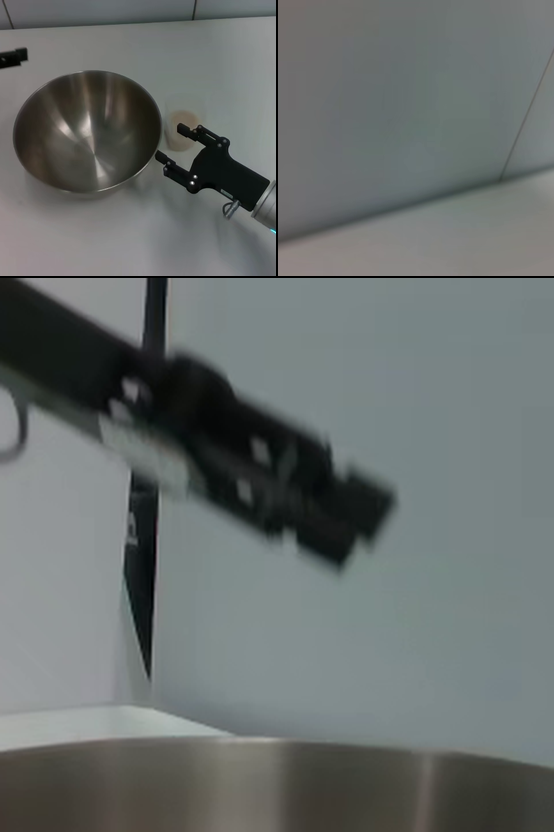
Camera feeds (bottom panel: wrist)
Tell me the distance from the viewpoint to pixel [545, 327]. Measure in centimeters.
67.1 cm
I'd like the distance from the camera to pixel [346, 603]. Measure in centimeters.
79.2 cm
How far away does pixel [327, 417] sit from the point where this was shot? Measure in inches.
31.4 in
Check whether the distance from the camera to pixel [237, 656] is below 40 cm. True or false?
false
